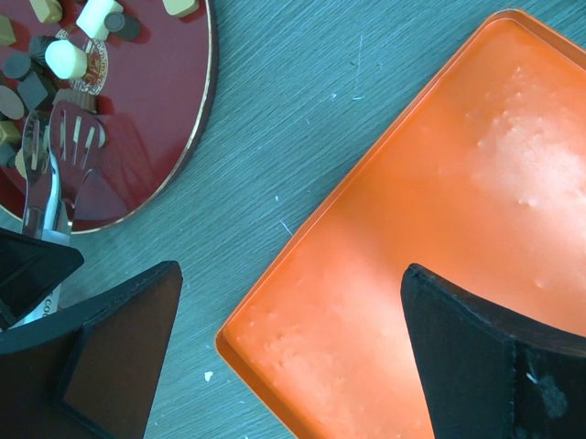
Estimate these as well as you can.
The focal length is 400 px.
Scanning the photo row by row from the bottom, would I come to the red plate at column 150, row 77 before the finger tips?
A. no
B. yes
A
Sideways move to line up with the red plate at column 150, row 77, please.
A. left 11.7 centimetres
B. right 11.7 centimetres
A
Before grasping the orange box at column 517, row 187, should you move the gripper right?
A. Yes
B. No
A
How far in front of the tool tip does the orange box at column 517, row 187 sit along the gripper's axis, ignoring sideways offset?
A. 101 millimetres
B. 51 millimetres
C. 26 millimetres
A
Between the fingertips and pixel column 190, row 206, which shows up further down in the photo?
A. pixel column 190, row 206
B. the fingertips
B
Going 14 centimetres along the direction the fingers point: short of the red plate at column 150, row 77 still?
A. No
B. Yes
B
